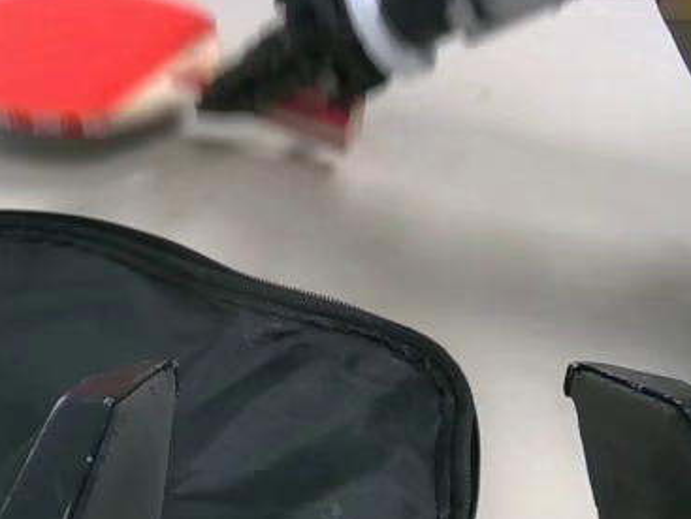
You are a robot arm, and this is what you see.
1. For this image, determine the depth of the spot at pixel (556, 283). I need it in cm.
Maybe 35.3 centimeters.
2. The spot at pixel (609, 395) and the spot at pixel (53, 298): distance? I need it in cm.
Roughly 26.4 centimeters in a straight line.
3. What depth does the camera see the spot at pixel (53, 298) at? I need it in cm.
Estimated at 30.8 centimeters.
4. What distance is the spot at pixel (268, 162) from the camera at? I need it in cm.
Close to 42.3 centimeters.
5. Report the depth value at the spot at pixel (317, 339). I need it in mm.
The spot at pixel (317, 339) sits about 294 millimeters away.
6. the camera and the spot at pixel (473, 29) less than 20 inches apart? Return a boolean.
True
